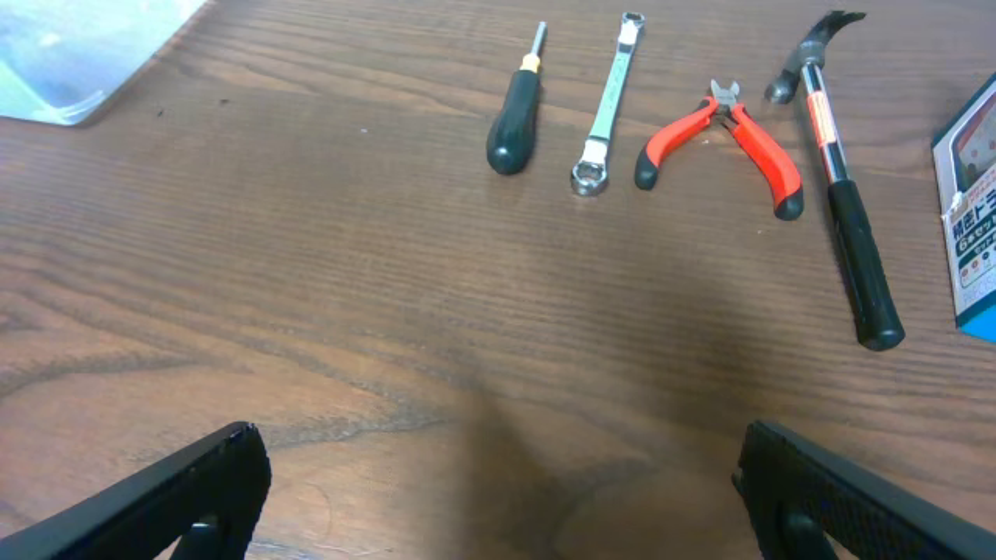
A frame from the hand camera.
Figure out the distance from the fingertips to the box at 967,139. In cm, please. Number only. 30.3
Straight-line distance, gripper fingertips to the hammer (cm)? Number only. 19.8
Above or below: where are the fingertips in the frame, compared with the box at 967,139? below
